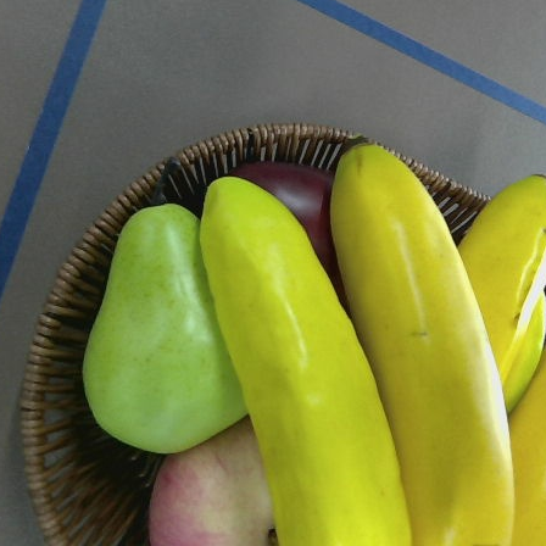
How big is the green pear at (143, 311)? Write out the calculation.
True size ≈ 8.2 cm
Edge pixels: (123, 231), (178, 451)
Apparent size = √((178 - 123)² + (451 - 231)²) = 227 px
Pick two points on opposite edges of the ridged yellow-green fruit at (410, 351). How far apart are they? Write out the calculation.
True size ≈ 3.8 cm
Edge pixels: (370, 362), (485, 331)
Apparent size = √((485 - 370)² + (362 - 331)²) = 119 px
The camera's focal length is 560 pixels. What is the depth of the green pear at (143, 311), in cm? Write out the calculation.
Distance = focal length × true size / apparent size = 560 × 8.2 / 227 = 20.2 cm
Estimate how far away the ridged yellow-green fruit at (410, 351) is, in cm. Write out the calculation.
Distance = focal length × true size / apparent size = 560 × 3.8 / 119 = 17.9 cm
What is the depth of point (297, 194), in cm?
22.4
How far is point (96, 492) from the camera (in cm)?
22.8
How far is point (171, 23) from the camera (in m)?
0.271
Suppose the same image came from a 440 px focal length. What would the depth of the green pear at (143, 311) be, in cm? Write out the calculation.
Distance = focal length × true size / apparent size = 440 × 8.2 / 227 = 15.9 cm
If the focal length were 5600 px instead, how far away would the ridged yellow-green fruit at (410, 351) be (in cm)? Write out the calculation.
Distance = focal length × true size / apparent size = 5600 × 3.8 / 119 = 178.8 cm
